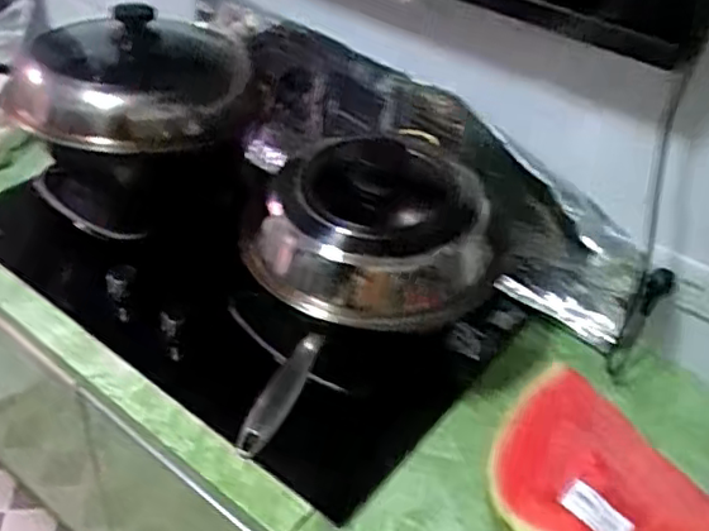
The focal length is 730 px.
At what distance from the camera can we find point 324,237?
2.585ft

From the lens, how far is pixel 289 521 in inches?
30.38

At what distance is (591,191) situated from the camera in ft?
3.390

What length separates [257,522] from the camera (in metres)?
0.790

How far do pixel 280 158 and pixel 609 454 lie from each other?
2.466 ft

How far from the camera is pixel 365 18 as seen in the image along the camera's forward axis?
3.417 feet

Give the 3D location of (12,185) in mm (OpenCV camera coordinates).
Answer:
(-559, -131, 1168)

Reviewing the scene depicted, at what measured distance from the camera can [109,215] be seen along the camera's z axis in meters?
1.029

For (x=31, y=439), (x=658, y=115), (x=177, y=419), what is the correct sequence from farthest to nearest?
(x=31, y=439) > (x=658, y=115) > (x=177, y=419)

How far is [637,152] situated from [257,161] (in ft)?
2.120

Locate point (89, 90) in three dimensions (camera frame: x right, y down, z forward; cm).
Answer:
(-33.7, -22.3, 91.6)

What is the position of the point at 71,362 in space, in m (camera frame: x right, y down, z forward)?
(-0.363, 0.124, 0.917)

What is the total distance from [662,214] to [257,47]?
65.3 cm

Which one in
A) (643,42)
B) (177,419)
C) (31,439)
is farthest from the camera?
(31,439)

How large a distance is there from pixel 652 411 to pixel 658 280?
18.1 centimetres

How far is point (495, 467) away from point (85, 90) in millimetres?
673

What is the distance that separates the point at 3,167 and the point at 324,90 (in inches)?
21.30

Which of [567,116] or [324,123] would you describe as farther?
[324,123]

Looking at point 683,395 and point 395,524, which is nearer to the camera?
point 395,524

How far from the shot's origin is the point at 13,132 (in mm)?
1185

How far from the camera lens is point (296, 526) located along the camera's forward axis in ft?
2.516

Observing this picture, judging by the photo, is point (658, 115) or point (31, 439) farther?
point (31, 439)

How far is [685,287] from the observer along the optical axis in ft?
3.085
